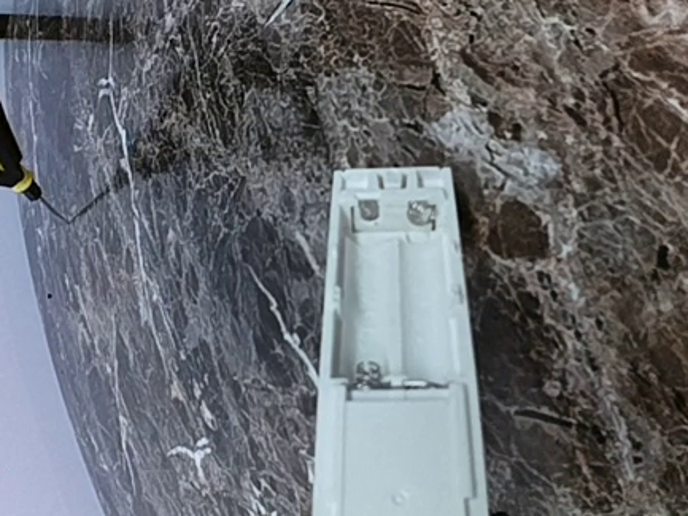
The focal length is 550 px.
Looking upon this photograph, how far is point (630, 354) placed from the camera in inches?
4.45

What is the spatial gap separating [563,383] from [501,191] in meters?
0.051

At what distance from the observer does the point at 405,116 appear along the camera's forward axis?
15.2cm

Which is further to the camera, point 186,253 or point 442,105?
point 186,253

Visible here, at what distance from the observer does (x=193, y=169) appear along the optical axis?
0.245m

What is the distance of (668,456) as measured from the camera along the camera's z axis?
0.107 meters

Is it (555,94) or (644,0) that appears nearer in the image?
(644,0)

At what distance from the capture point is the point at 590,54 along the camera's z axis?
11.0 cm

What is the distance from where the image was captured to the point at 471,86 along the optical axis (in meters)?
0.134

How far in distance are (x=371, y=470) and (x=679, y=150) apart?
0.089 metres

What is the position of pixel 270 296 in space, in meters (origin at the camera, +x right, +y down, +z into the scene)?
(-0.029, 0.015, 0.212)

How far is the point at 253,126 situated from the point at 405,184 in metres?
0.099

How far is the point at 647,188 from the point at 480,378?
0.069 meters

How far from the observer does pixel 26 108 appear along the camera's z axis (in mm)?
533

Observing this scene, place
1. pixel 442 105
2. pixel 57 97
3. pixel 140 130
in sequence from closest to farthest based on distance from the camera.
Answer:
pixel 442 105 → pixel 140 130 → pixel 57 97

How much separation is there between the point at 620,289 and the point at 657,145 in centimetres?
3.4

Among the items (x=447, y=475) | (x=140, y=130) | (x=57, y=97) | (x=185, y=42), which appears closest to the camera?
(x=447, y=475)

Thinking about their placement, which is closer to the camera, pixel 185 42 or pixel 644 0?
pixel 644 0

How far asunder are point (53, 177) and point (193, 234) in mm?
286

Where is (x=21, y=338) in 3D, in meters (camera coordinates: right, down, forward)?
(-0.391, 0.097, 0.577)

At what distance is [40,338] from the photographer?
588 mm

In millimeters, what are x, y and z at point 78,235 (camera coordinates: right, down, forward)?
(-213, -17, 403)

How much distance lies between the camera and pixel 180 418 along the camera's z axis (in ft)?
0.981
